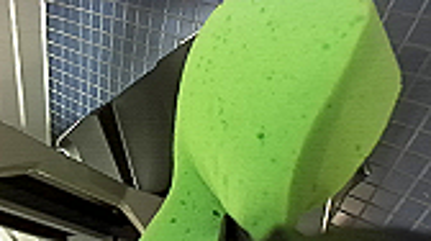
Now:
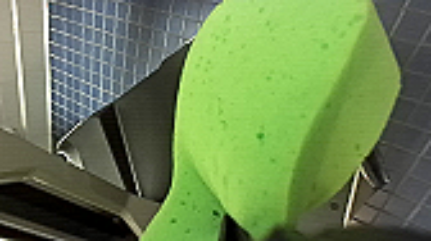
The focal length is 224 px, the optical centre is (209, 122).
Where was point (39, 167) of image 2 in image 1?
[43, 162]
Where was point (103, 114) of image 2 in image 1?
[101, 111]
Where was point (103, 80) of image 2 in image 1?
[101, 79]
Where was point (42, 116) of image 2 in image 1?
[40, 114]
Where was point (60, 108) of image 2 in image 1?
[57, 106]
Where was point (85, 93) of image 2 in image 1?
[82, 91]
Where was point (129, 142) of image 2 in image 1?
[126, 138]
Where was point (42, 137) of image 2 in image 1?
[41, 134]
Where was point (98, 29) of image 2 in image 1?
[96, 29]
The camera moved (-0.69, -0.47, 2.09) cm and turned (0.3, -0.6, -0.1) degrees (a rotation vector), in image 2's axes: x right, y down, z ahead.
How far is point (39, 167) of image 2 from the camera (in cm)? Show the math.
Same point in image 1: (43, 162)
Lens distortion: small
Corrected for the turn = (43, 162) rotated by (-0.3, 0.6, 0.1) degrees = (46, 163)
Disparity in x = 46 − 39 = 7 px, too small to triangulate
Depth ≈ 24.2 cm
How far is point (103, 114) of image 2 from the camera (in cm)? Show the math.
Same point in image 1: (101, 111)
Lens distortion: small
Corrected for the turn = (101, 111) rotated by (-0.3, 0.6, 0.1) degrees = (104, 112)
Disparity in y = 112 − 114 = -2 px, too small to triangulate
Depth ≈ 50.4 cm
